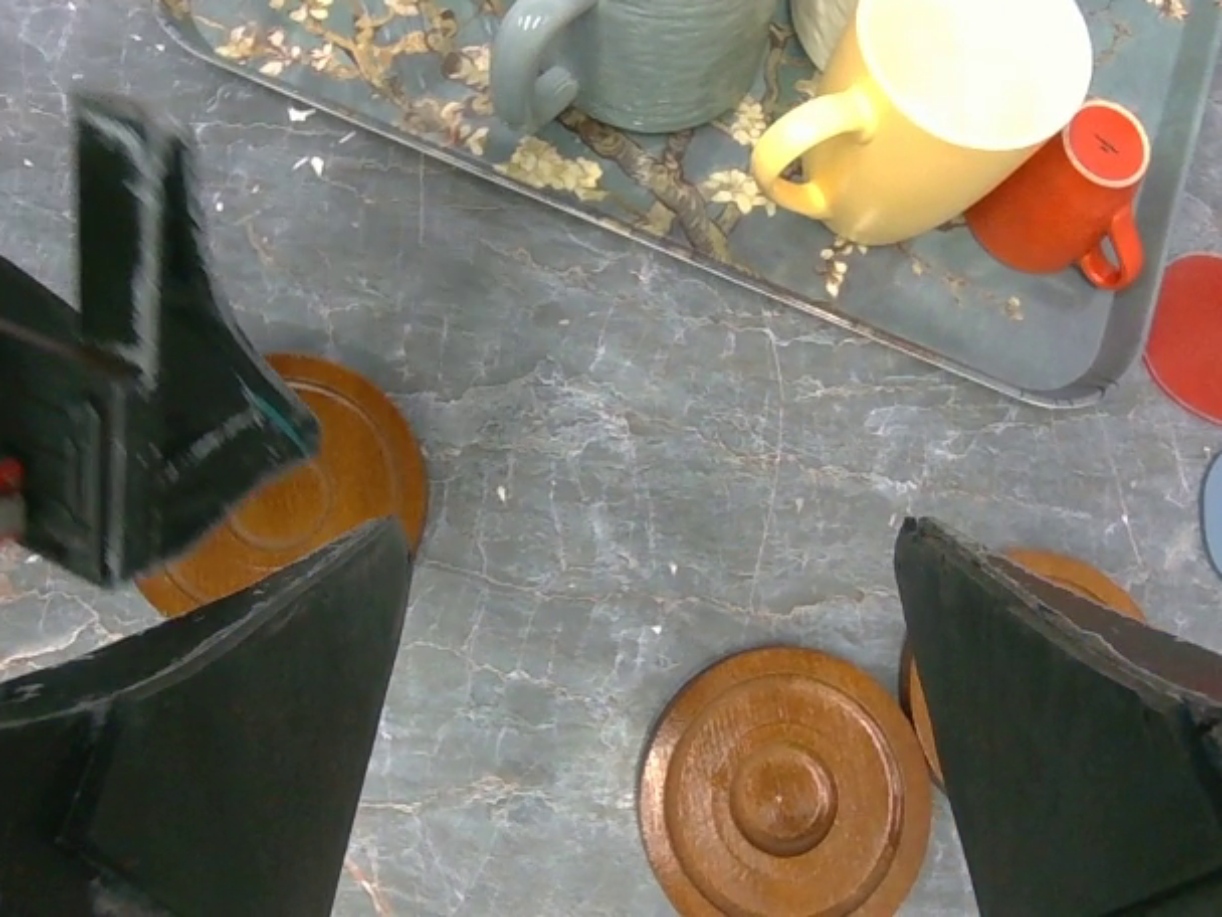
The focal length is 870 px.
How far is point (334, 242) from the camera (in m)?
0.353
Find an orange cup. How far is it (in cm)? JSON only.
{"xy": [1056, 212], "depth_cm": 34.9}
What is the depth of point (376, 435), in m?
0.328
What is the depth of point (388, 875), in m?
0.304
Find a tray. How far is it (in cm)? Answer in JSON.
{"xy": [370, 47], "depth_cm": 37.2}
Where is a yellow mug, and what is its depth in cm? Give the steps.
Pixel: (961, 63)
Edge pixels: (840, 36), (1024, 160)
Span in pixels = √((1024 − 840)² + (160 − 36)²) = 222 px
True span ≈ 7.2 cm
Distance from the camera = focal length × true span ÷ span in pixels = 870 × 7.2 ÷ 222 = 28.2 cm
